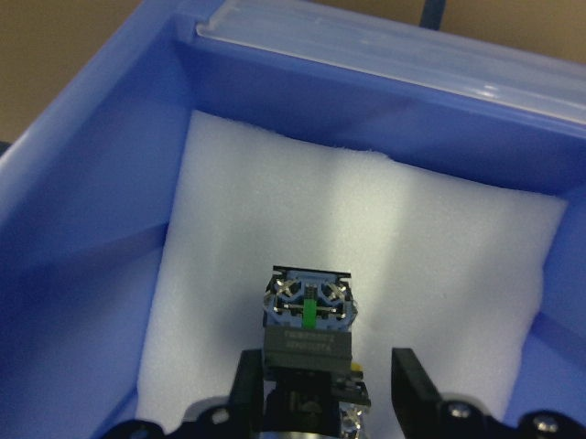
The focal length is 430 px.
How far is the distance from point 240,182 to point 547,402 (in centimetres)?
16.1

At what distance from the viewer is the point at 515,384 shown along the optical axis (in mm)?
198

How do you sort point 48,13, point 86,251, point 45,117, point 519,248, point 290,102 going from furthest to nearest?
point 48,13
point 519,248
point 290,102
point 86,251
point 45,117

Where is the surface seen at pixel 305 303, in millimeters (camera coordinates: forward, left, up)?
(166, -4, -33)

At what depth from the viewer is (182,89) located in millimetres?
171

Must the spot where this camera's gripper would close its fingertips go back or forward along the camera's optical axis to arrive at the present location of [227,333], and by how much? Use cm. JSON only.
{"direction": "forward", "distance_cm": 4.3}

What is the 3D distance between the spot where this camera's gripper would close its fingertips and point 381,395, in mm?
60

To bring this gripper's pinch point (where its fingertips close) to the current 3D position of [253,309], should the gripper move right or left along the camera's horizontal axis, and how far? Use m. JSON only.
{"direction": "left", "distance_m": 0.032}

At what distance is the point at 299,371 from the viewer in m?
0.148

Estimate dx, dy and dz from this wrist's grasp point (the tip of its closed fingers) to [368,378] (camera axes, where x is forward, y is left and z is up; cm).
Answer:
(4.3, -2.3, -1.8)

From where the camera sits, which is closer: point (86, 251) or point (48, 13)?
point (86, 251)

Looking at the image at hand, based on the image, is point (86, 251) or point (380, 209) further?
point (380, 209)

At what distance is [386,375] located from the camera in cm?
20.3

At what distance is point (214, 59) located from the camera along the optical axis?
0.157 m

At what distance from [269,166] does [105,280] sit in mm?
84

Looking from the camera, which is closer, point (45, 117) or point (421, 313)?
point (45, 117)

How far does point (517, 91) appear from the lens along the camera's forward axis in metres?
0.150

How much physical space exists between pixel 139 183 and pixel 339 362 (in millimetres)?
97

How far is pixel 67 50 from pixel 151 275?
12.8cm

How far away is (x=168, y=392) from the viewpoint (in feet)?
0.679

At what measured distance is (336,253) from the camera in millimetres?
197

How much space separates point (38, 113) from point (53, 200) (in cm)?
14.6

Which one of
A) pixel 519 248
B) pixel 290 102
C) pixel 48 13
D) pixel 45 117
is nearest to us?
pixel 45 117

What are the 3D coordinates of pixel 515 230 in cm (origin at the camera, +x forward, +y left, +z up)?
(19.2, -10.0, -0.5)

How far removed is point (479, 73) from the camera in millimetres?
153

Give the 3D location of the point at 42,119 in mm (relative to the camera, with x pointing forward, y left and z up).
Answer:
(110, 65, 26)

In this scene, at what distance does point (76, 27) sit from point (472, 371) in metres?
0.260
